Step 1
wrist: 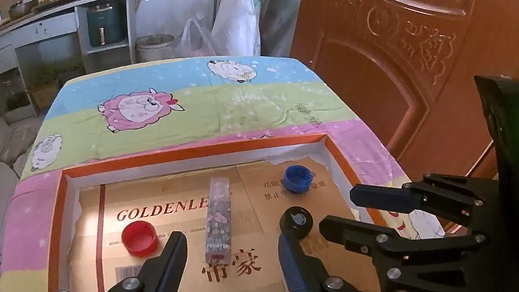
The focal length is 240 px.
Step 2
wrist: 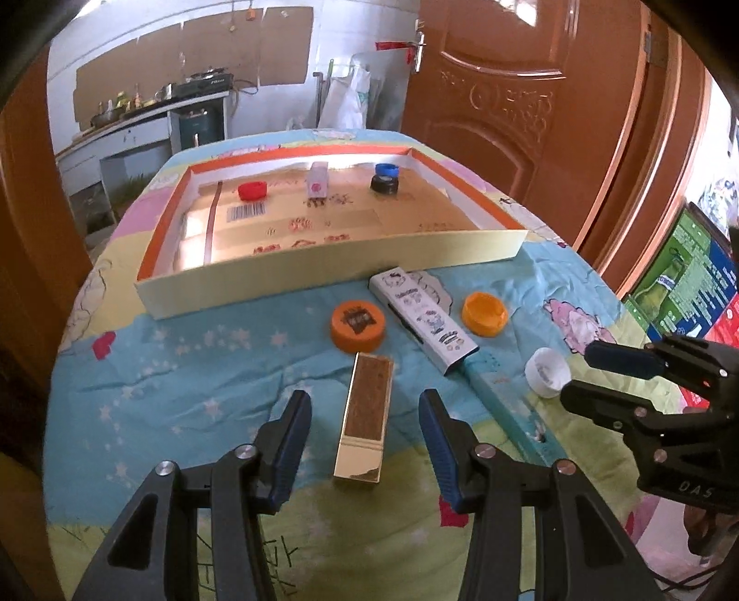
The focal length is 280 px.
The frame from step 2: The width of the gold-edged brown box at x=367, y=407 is 1.8 centimetres.
